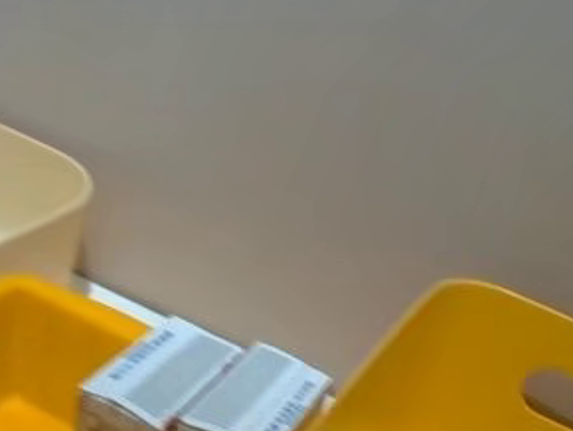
> Report the depth value at the spot at pixel column 283, row 107. Report lengths in centimetres.
43.3
> The spot at pixel column 176, row 20 — depth? Report lengths in centimetres.
44.7
> How far away from the viewer does the spot at pixel column 261, row 99 sit? Report lengths in centimetres.
43.8
> Of the two, the spot at pixel column 273, row 319 and the spot at pixel column 504, row 346, which one is farther back?
spot at pixel column 273, row 319
> Distance of the spot at pixel column 494, row 317 from the lens? Report lengths in centimetres.
39.0
> does the spot at pixel column 281, row 218 exceed 100 centimetres in distance from the camera
Return a boolean.
false
> I'm wondering how far the spot at pixel column 504, row 346 is from the spot at pixel column 176, row 20. Report lengths in centimetres.
24.8
